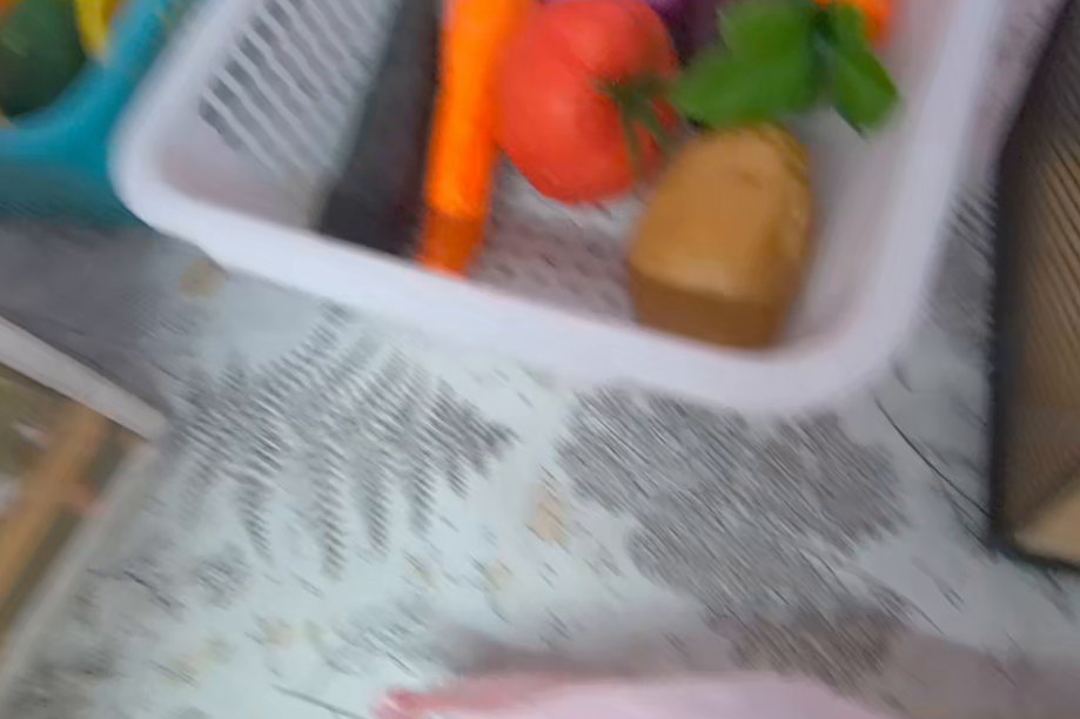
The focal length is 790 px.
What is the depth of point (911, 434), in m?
0.276
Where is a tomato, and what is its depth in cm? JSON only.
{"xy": [588, 121], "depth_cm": 28.7}
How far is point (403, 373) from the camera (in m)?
0.339
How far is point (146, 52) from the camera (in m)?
0.319
